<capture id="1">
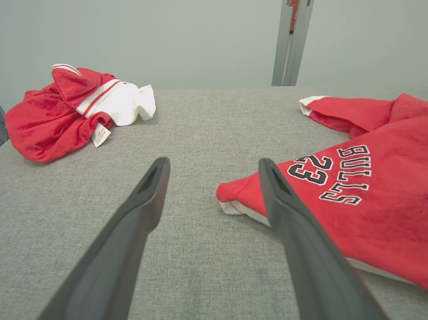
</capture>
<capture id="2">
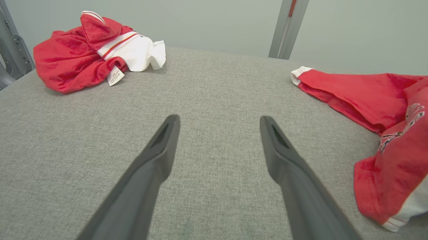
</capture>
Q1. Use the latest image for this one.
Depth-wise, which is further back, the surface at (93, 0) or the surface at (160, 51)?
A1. surface at (93, 0)

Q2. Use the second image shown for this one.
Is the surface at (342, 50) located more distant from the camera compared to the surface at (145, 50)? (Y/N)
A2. Y

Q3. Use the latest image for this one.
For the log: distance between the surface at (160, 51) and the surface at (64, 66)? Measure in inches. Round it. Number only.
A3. 6

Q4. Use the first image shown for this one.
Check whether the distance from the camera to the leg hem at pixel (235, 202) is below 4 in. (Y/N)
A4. N

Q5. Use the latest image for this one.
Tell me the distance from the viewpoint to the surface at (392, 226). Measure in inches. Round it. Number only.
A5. 6

